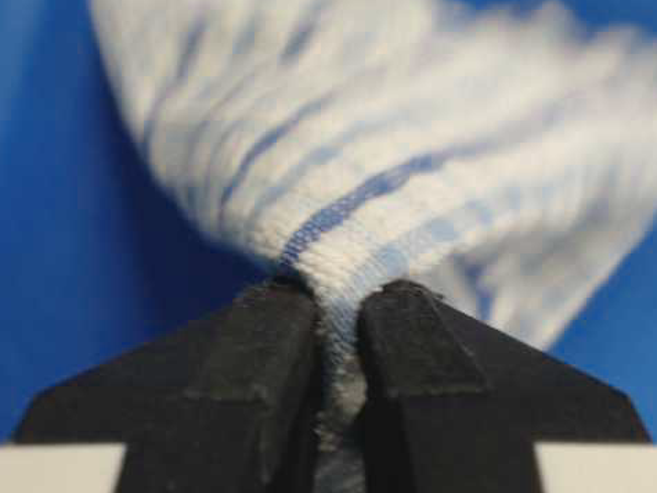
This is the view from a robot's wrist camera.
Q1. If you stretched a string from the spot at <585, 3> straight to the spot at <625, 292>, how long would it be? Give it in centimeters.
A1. Taking depth into account, the spot at <585, 3> and the spot at <625, 292> are 9 cm apart.

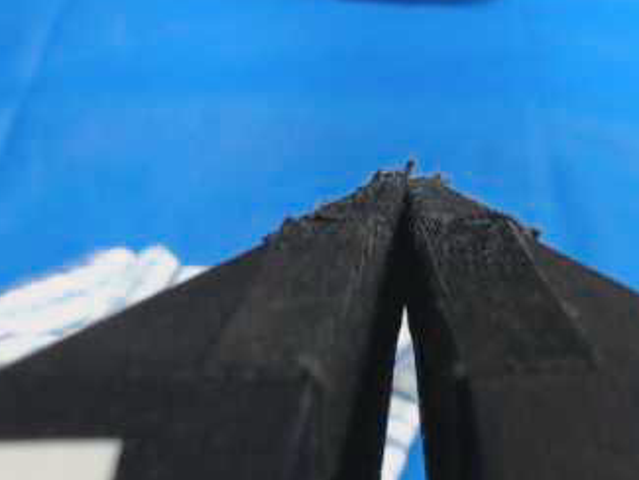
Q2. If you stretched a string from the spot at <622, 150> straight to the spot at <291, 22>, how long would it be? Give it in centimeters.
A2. Taking depth into account, the spot at <622, 150> and the spot at <291, 22> are 21 cm apart.

